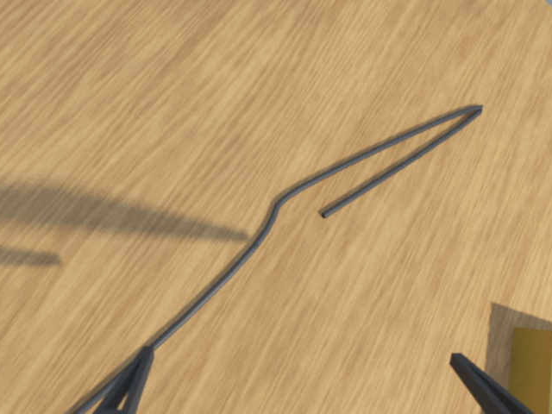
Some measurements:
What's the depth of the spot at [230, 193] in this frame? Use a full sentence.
The image puts the spot at [230, 193] at a depth of 0.198 metres.
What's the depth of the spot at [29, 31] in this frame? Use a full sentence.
The image puts the spot at [29, 31] at a depth of 0.182 metres.
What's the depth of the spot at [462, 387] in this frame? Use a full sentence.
The image puts the spot at [462, 387] at a depth of 0.218 metres.
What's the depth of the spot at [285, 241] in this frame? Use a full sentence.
The image puts the spot at [285, 241] at a depth of 0.203 metres.
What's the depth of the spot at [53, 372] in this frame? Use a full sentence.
The image puts the spot at [53, 372] at a depth of 0.157 metres.
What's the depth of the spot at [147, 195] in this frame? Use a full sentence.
The image puts the spot at [147, 195] at a depth of 0.184 metres.
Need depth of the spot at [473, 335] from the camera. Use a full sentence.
The spot at [473, 335] lies at roughly 0.227 metres from the camera.
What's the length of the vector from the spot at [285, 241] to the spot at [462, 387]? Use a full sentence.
Between the spot at [285, 241] and the spot at [462, 387], the distance is 0.128 metres.
